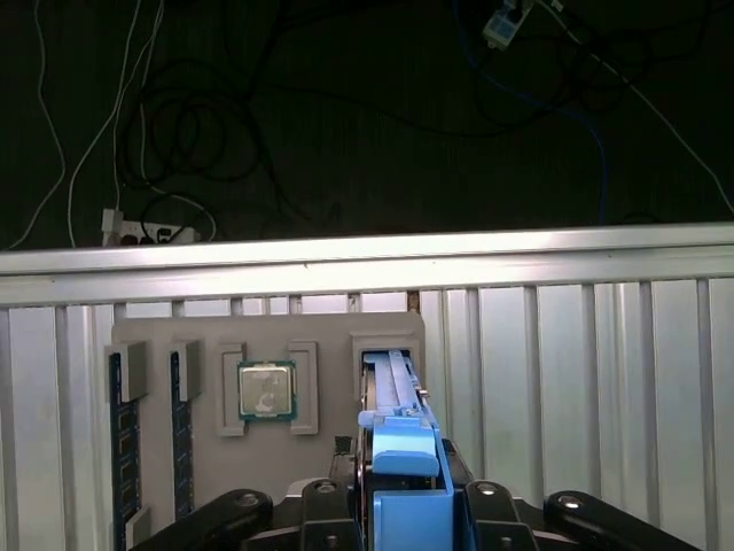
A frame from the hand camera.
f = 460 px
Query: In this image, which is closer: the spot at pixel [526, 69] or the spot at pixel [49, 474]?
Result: The spot at pixel [49, 474] is nearer.
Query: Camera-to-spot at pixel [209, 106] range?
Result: Close to 114.2 cm.
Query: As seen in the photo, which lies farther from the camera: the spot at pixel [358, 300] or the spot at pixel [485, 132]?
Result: The spot at pixel [485, 132] is farther.
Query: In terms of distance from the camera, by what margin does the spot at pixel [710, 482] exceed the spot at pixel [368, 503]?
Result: Close to 19.4 cm.
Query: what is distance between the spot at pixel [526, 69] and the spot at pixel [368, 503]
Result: That's roughly 124.7 cm.
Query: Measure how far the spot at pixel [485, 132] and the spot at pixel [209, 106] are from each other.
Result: Around 70.2 cm.
